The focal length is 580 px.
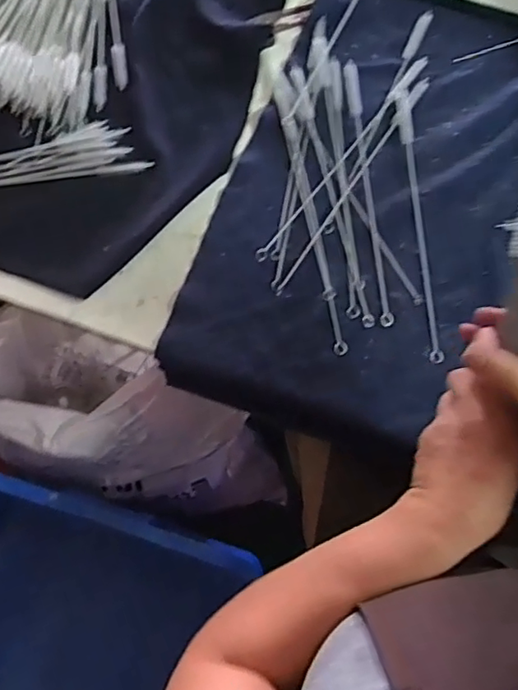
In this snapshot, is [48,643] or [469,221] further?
[48,643]

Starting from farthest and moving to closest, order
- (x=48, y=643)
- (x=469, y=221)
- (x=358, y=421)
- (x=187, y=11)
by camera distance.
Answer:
(x=48, y=643)
(x=187, y=11)
(x=469, y=221)
(x=358, y=421)

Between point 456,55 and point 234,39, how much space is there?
0.798 feet

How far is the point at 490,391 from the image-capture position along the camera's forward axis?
36.8cm

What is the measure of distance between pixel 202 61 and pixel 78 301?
0.297 metres

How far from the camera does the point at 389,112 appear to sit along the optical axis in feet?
1.948

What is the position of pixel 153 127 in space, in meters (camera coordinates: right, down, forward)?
(-0.109, -0.224, 0.598)

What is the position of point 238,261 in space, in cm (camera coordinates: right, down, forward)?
(-2.0, -8.0, 55.8)

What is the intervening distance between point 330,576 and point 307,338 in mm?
223

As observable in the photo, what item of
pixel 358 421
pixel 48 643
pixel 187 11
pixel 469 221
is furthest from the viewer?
pixel 48 643

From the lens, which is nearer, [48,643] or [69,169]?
[69,169]

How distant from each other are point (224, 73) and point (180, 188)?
0.147 meters

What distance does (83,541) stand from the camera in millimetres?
835

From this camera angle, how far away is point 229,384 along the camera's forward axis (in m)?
0.542

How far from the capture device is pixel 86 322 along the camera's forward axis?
53.9cm

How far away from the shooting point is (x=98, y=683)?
0.845m

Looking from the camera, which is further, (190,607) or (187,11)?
(190,607)

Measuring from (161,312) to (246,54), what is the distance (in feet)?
1.006

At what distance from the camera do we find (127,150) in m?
0.584

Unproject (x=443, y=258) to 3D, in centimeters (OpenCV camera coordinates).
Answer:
(17.5, -8.2, 55.1)

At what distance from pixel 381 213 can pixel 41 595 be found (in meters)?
0.695

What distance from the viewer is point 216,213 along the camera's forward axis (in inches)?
22.65

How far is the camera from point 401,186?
57.3 cm
